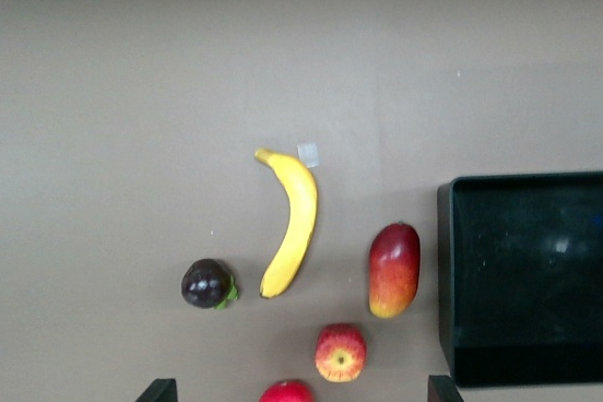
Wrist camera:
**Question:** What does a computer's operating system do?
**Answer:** It manages the computer's hardware and lets other programs run on it.

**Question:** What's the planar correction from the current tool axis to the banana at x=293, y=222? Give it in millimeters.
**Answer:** left: 38 mm, up: 36 mm

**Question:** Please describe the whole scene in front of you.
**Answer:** A curved yellow banana lies near the middle of a plain grey-brown surface, with a round dark purple item with green at its base to its left and a red and yellow mango-like fruit to its right. Below them are a red apple and another red, rounded item cut off by the bottom edge. A dark, empty-looking tray sits at the right, and dark gripper tips poke in at the bottom.

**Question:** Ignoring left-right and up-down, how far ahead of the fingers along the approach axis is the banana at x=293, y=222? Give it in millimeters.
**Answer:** roughly 365 mm

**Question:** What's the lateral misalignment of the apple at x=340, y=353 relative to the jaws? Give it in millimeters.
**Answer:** right: 19 mm

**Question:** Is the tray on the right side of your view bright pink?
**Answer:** No, it's black or very dark.

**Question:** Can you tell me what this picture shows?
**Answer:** Several pieces of fruit or fruit replicas lie on a plain greyish surface beside a dark tray.

